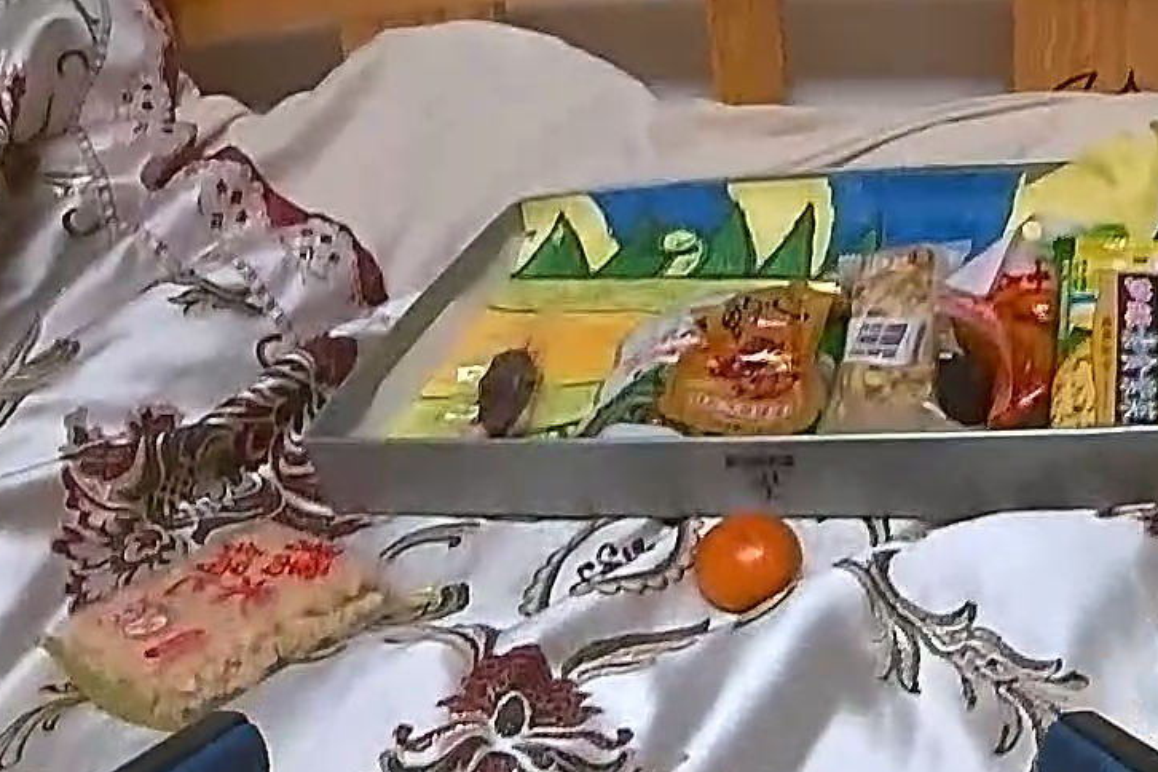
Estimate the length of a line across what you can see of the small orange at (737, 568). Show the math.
True size ≈ 3.6 cm
Edges: (702, 597), (789, 527)
Size in pixels = sqrt((789 - 702)^2 + (597 - 527)^2) = 112 px
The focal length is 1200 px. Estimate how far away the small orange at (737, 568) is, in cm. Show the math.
Distance = focal length * true size / size in pixels = 1200 * 3.6 / 112 = 38.6 cm
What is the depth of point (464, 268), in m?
0.604
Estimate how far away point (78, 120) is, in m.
0.668
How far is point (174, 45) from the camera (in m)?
0.759
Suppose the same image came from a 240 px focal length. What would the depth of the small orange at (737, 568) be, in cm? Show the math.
Distance = focal length * true size / size in pixels = 240 * 3.6 / 112 = 7.7 cm
